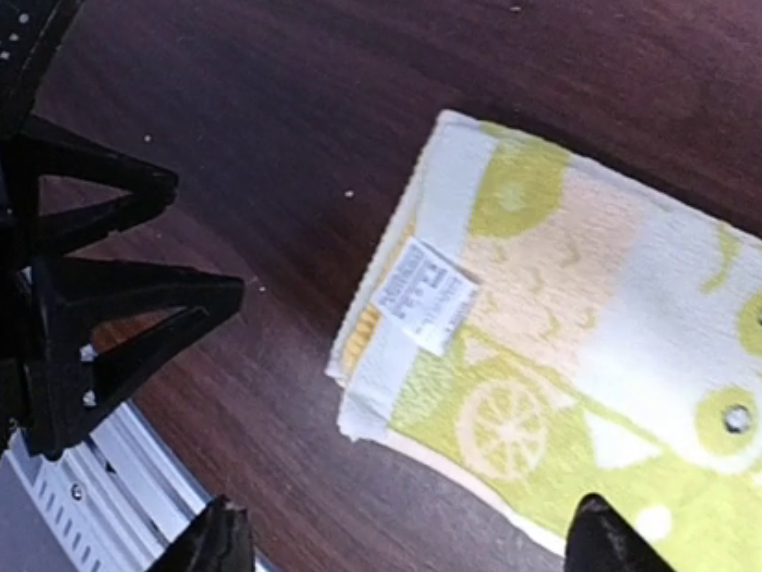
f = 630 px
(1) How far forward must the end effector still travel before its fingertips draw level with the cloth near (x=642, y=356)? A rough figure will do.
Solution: about 9 cm
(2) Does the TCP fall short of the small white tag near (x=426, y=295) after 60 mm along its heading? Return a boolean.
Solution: true
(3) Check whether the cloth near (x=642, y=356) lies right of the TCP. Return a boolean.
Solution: true
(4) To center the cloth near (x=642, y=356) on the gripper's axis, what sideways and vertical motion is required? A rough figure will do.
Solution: right by 8 cm / down by 4 cm
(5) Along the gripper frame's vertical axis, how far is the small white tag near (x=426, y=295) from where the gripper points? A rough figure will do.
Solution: down by 4 cm
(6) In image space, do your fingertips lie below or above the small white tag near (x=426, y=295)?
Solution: below
